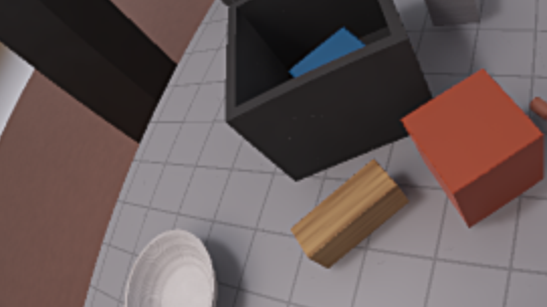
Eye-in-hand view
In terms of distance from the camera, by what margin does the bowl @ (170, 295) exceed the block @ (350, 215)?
The bowl @ (170, 295) is farther by 0.080m.
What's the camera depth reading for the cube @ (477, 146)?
0.185m from the camera.
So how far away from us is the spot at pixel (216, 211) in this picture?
Around 0.332m.
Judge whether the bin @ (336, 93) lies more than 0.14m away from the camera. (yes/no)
Yes
